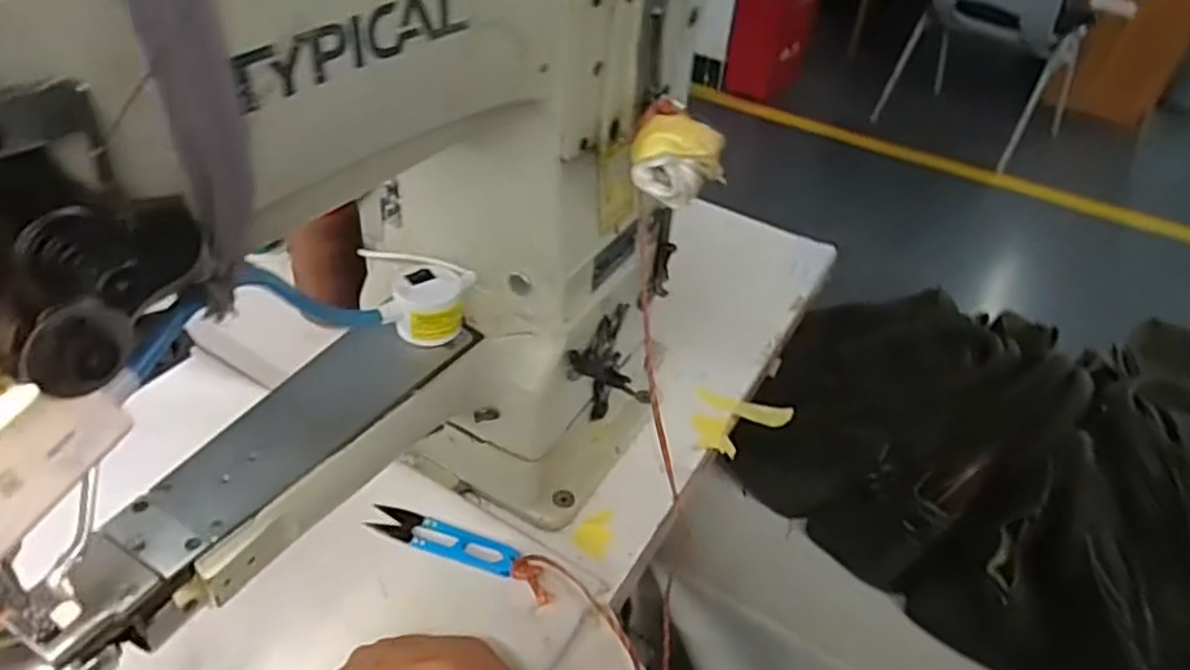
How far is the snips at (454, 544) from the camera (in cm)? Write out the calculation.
Edge pixels: (373, 506), (522, 556)
Actual size ≈ 10.0 cm
Size in pixels = √((522 − 373)² + (556 − 506)²) = 157 px
Focal length ≈ 750 px
Depth = focal length × actual size / size in pixels = 750 × 10.0 / 157 = 47.8 cm
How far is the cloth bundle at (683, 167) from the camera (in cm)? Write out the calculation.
Edge pixels: (677, 114), (677, 209)
Actual size ≈ 4.6 cm
Size in pixels = 209 − 114 = 95 px
Depth = focal length × actual size / size in pixels = 750 × 4.6 / 95 = 36.3 cm
